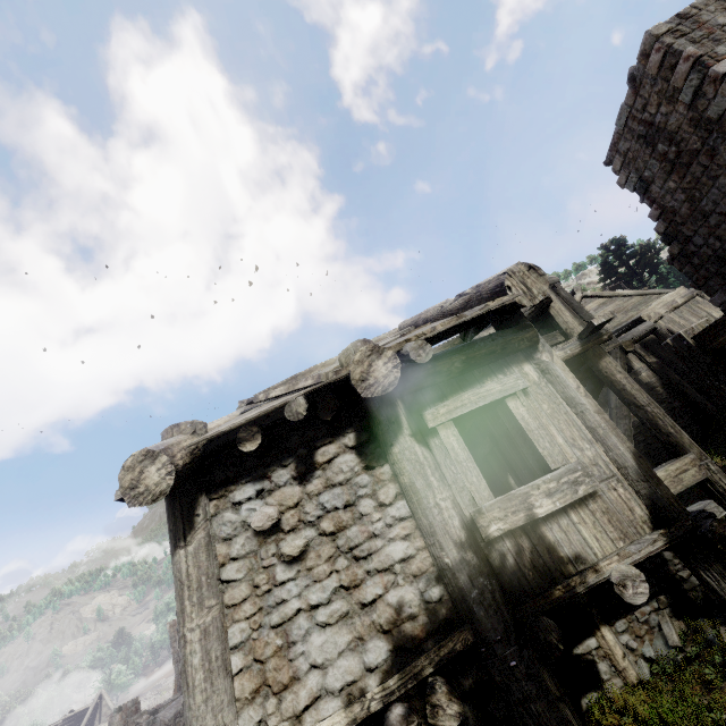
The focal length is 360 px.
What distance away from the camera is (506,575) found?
364 cm

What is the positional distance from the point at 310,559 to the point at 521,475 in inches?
183

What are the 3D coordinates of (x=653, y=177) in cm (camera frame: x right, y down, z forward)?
(941, -600, 1174)

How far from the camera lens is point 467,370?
4.76 meters

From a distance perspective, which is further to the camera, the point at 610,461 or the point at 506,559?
the point at 610,461

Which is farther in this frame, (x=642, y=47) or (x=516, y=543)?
(x=642, y=47)

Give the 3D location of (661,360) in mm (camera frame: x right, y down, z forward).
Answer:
(14230, -135, 17281)

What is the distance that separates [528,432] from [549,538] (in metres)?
1.12

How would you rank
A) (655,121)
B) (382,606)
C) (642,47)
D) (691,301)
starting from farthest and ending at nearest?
(691,301) → (655,121) → (642,47) → (382,606)

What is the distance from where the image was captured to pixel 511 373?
4680mm

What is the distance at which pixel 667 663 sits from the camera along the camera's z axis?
6.50 meters

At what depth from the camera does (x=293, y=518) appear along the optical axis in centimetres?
403

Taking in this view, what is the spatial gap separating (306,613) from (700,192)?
1459 centimetres

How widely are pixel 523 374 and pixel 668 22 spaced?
11.8 m

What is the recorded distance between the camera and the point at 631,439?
28.4 ft

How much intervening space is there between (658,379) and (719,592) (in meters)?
17.0

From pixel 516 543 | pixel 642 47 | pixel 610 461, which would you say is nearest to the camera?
pixel 516 543

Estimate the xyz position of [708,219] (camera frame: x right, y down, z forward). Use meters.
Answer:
(10.31, -4.28, 10.84)

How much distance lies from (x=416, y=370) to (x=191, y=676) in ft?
12.6

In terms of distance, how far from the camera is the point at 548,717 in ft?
9.58

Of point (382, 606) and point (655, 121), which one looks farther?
point (655, 121)

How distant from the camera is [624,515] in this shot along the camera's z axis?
149 inches

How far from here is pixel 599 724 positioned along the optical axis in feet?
20.7
